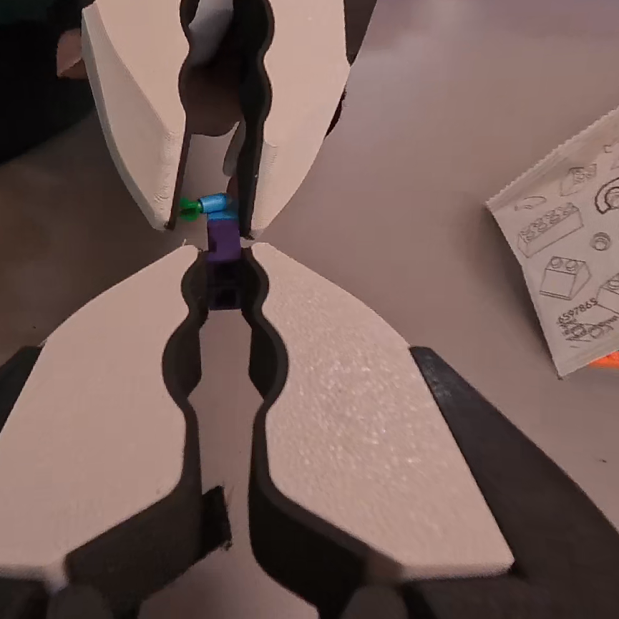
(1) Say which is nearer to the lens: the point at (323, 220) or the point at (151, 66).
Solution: point at (151, 66)
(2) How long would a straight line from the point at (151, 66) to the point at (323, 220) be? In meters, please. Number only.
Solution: 0.145
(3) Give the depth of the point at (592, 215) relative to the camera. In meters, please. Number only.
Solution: 0.250
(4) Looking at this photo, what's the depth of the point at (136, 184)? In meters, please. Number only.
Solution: 0.129
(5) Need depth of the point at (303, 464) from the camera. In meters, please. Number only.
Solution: 0.077
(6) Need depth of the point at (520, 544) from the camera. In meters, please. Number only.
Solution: 0.071
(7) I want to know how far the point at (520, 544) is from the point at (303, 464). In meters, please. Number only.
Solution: 0.026
